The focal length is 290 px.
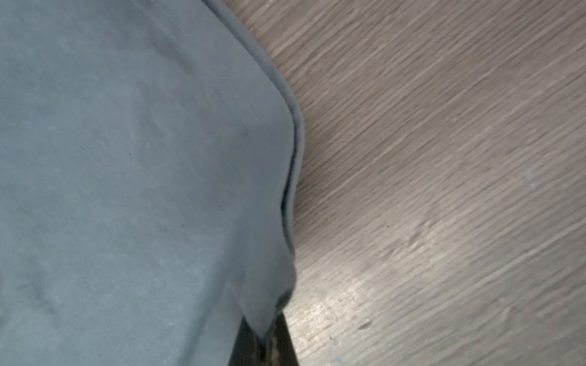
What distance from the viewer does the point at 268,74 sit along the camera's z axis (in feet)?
0.419

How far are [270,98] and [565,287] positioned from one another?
0.146 meters

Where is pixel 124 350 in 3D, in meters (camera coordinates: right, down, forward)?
(-0.085, 0.078, 0.141)

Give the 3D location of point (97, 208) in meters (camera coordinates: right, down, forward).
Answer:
(-0.095, 0.012, 0.130)

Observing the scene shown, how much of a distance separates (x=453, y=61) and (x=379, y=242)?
0.080m

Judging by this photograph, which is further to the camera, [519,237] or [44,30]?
[519,237]

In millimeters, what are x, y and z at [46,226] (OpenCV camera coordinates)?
(-125, 21, 134)

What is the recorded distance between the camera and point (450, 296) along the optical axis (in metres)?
0.141

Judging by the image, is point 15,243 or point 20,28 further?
point 15,243

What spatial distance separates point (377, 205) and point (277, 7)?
9.7 cm

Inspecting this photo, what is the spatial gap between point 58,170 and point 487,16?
0.203 meters

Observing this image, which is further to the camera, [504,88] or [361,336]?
[361,336]

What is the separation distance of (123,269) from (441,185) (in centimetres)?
15.2

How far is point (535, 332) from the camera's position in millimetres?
140

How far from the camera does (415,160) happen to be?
132 mm

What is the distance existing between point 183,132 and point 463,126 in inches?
4.87

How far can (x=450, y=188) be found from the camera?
0.133 meters

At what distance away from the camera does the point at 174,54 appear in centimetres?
12.3

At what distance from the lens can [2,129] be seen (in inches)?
4.83

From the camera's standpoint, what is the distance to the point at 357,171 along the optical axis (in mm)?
135

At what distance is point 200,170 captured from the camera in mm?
131
